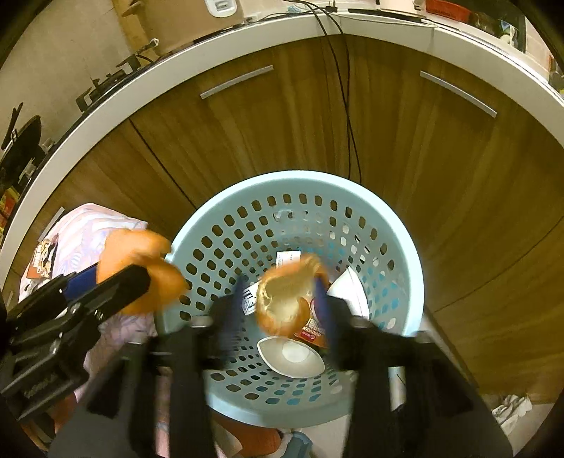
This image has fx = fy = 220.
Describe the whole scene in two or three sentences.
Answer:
A kitchen with curved wood-grain cabinets under a pale countertop is seen from above, with a black cable hanging down in front of the cabinets. Below the counter is a light blue perforated basket with a few items inside. Blurry dark gripper parts with orange tips reach in from the bottom of the view, and another black gripper with an orange tip is at the left.
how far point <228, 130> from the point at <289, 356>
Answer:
about 40.6 cm
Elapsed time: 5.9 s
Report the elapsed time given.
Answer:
5.9 s
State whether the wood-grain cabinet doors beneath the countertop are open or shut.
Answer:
Shut
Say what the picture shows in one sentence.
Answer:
The picture shows blurry gripper fingers over a light blue perforated basket holding a few items, in front of wood-grain kitchen cabinets.
